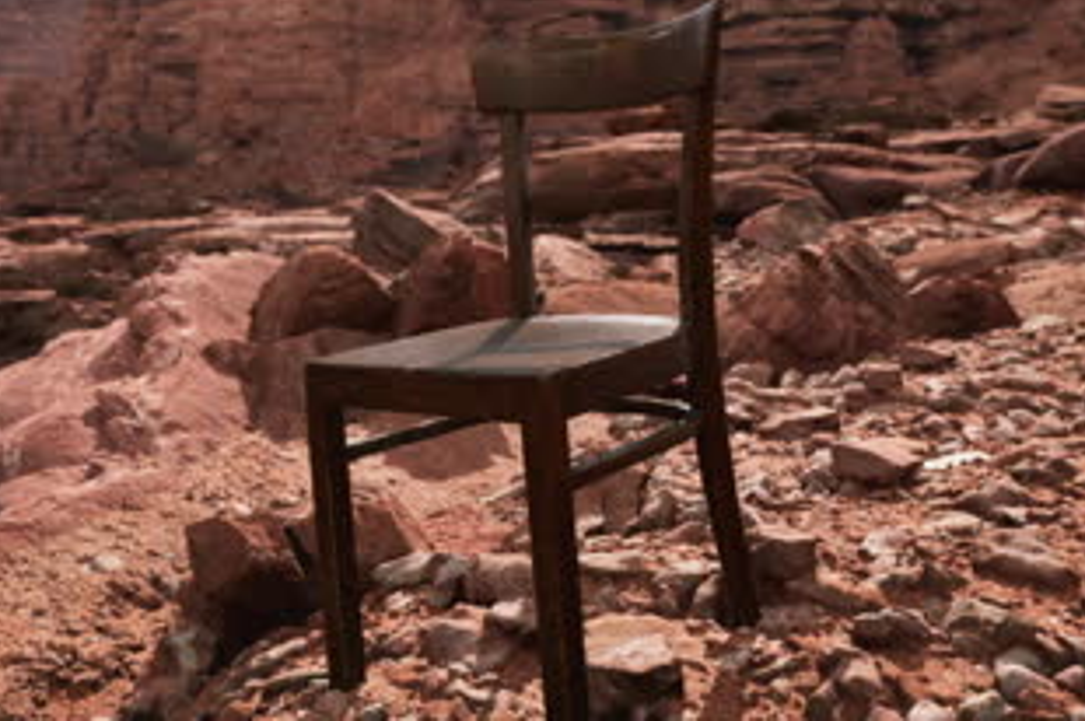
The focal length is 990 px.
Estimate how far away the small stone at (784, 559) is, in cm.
195.3
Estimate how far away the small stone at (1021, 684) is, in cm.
150.6
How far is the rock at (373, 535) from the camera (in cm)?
238.3
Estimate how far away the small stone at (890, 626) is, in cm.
169.0
